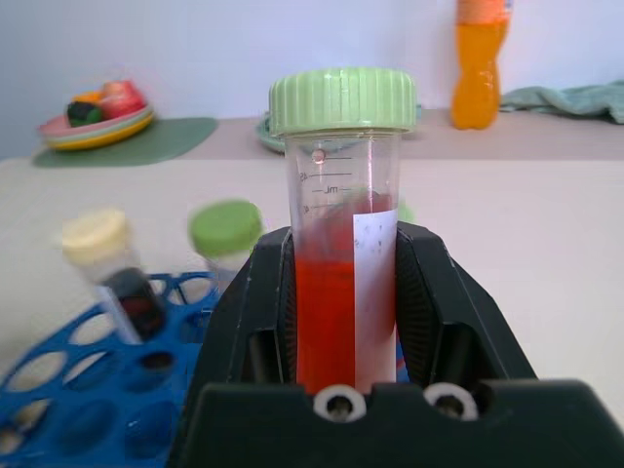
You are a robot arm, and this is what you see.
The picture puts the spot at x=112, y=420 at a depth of 177 mm.
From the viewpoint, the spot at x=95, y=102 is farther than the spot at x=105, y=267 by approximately 499 mm.
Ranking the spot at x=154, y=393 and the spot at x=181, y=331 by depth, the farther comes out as the spot at x=181, y=331.
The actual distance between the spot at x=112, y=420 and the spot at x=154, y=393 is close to 21 mm.
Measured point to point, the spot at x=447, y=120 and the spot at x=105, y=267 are 518 mm apart.
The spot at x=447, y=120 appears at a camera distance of 562 mm.
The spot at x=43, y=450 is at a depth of 166 mm.
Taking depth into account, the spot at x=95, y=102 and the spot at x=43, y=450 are 669 mm apart.
